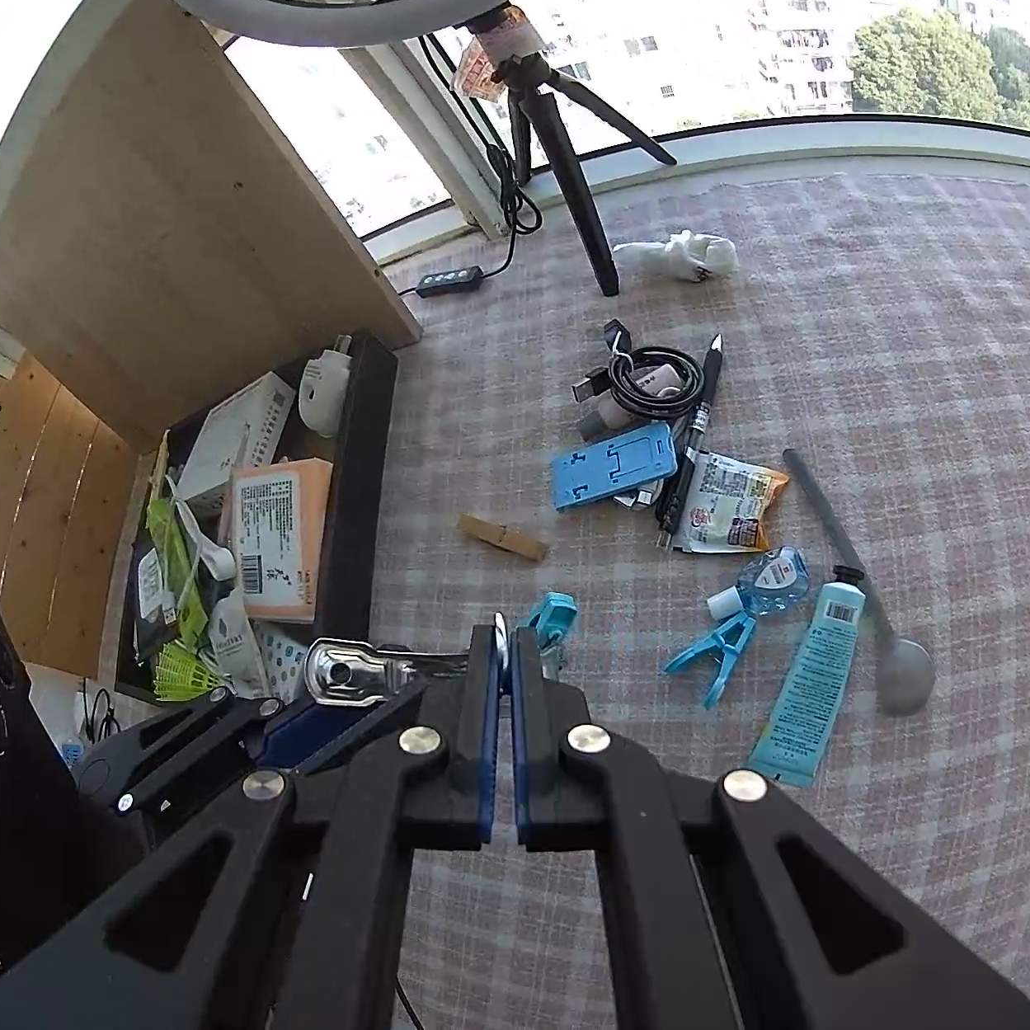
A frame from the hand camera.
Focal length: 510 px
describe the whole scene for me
A black gripper reaches over a plaid cloth by a window, with a second gripper coming in from the left. Small things are spread on the cloth, including clothes pegs, a tube, a spoon, a coiled cable and a blue plastic stand. A dark box packed with cartons and packets is on the left, and a small tripod stands near the window.
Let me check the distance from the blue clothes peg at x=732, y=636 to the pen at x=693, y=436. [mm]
approx. 117 mm
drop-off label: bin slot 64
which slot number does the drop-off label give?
The drop-off label gives slot 64.
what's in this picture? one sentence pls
A gripper's view of assorted small household items on a checked cloth, with a filled dark box to the left and buildings visible through the window.
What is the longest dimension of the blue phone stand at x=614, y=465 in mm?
approx. 80 mm
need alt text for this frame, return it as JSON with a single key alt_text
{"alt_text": "Black gripper jaws above a plaid cloth scattered with small household items, beside a full dark box and a window"}
